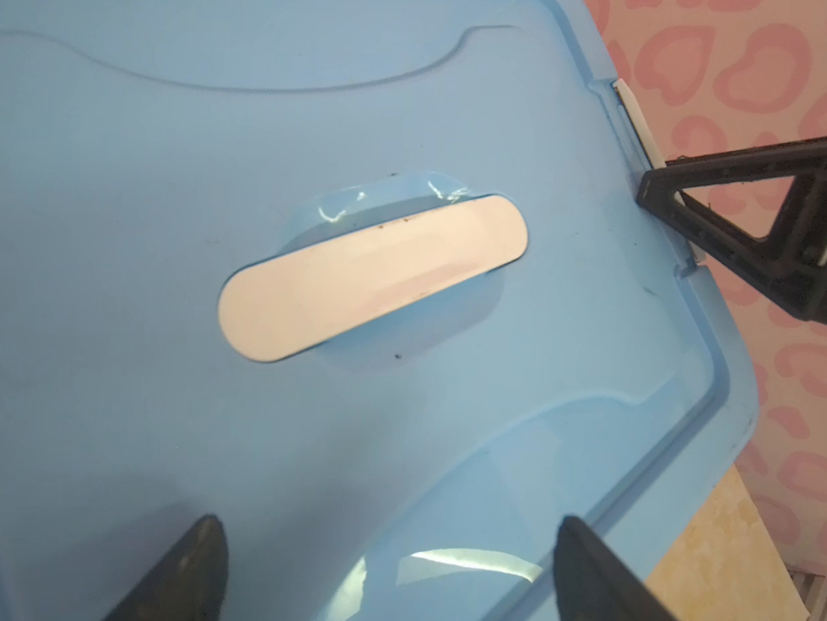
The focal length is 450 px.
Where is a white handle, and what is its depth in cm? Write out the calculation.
Position in the image: (371, 277)
Endpoints: (355, 231), (387, 312)
Apparent span = sqrt((387 - 355)^2 + (312 - 231)^2) = 87 px
Physical span ≈ 2.4 cm
Depth = focal length * physical span / apparent span = 450 * 2.4 / 87 = 12.4 cm
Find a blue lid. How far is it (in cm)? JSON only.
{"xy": [36, 232], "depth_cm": 10.1}
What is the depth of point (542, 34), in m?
0.215
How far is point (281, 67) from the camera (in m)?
0.142
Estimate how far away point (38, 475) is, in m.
0.090
